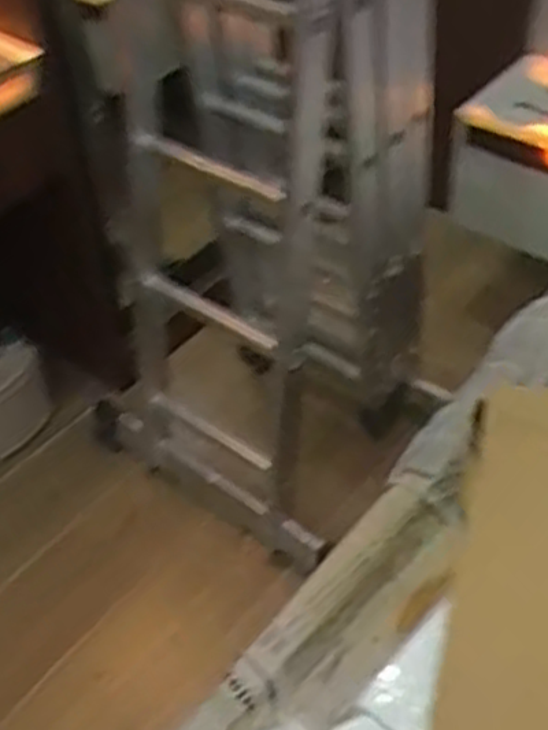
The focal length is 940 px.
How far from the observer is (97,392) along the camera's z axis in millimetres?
1961

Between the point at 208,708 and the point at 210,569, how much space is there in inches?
23.66

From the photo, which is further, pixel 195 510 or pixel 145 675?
pixel 195 510

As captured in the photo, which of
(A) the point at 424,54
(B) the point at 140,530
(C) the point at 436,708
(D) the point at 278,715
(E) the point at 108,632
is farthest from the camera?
(B) the point at 140,530

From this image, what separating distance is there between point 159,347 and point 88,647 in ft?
1.985

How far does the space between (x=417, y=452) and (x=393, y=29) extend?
0.638m

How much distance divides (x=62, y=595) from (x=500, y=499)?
1359 millimetres

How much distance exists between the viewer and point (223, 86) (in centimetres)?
180.5

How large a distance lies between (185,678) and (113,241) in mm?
890

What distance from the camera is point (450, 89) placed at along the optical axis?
2.273 m

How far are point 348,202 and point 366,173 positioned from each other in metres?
0.054

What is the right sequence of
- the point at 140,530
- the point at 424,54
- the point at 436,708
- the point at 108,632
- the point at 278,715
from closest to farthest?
the point at 436,708, the point at 278,715, the point at 424,54, the point at 108,632, the point at 140,530

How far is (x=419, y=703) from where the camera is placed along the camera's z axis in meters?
0.465

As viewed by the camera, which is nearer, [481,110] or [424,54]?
[424,54]

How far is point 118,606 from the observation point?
1.674 m

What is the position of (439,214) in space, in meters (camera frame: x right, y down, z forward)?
(0.374, -0.342, 2.101)

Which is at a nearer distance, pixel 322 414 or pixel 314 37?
pixel 314 37

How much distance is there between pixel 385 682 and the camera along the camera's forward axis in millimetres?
470

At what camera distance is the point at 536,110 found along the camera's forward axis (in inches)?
74.43

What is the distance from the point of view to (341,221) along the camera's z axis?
152.5 centimetres

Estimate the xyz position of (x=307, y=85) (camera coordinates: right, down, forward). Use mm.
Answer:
(45, -378, 1253)

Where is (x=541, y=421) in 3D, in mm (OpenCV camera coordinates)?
(156, 33, 542)

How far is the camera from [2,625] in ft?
5.510
